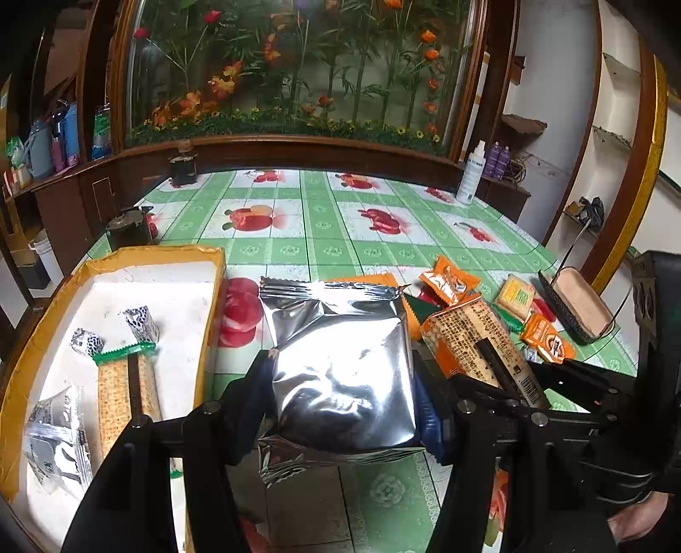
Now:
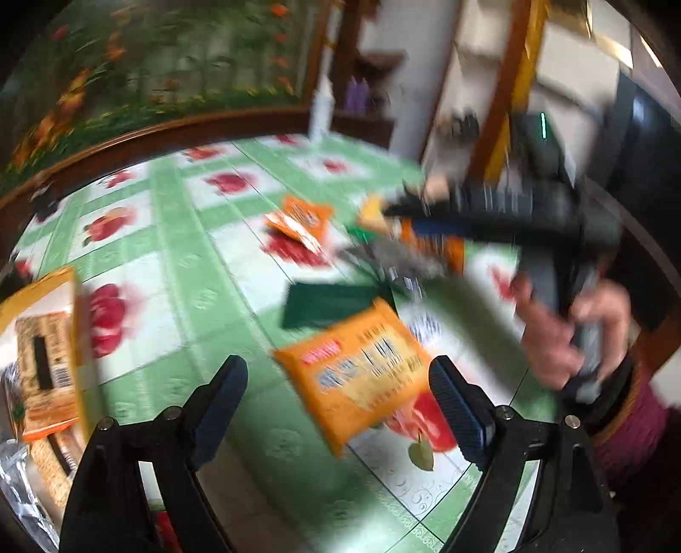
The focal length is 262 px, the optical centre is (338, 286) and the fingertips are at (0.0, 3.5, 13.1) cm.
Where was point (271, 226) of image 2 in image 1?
[424, 283]
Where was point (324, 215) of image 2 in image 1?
[470, 285]
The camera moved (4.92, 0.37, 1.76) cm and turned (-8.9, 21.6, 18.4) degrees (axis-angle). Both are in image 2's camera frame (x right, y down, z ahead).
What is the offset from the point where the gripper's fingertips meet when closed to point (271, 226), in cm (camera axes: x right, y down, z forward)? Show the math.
Same point in image 1: (424, 283)
Lens distortion: too large to triangulate
Depth by eye: about 26.7 cm
Right of the camera: about -7.1 cm
Down from the camera: about -6.3 cm
From the fingertips = (right, down, depth) - fingertips = (-7.1, -6.3, 26.7) - (0.0, 3.5, 13.1) = (-7.1, -9.8, 13.6) cm
Is that point where the fingertips would close? no
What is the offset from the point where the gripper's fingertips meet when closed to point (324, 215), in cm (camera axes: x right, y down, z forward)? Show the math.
Same point in image 1: (470, 285)
Lens distortion: too large to triangulate
Depth by eye: about 31.7 cm
Right of the camera: about -1.8 cm
Down from the camera: about -8.8 cm
From the fingertips = (right, down, depth) - fingertips = (-1.8, -8.8, 31.7) - (0.0, 3.5, 13.1) = (-1.8, -12.3, 18.6) cm
Is that point where the fingertips would close? no
